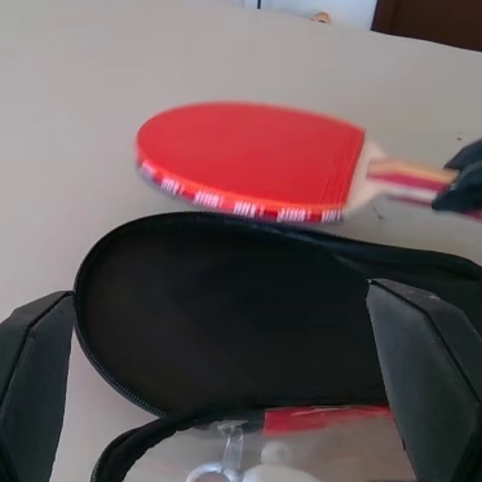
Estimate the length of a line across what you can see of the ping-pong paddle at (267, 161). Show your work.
Real size ≈ 20.6 cm
Edge pixels: (137, 143), (443, 187)
Size in pixels = √((443 − 137)² + (187 − 143)²) = 309 px
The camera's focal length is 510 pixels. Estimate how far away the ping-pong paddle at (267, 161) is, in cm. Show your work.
Distance = focal length × real size / size in pixels = 510 × 20.6 / 309 = 34.0 cm
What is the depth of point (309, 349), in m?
0.294
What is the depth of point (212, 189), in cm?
32.7
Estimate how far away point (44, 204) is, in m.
0.411
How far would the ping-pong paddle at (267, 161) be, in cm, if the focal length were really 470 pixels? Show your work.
Distance = focal length × real size / size in pixels = 470 × 20.6 / 309 = 31.3 cm
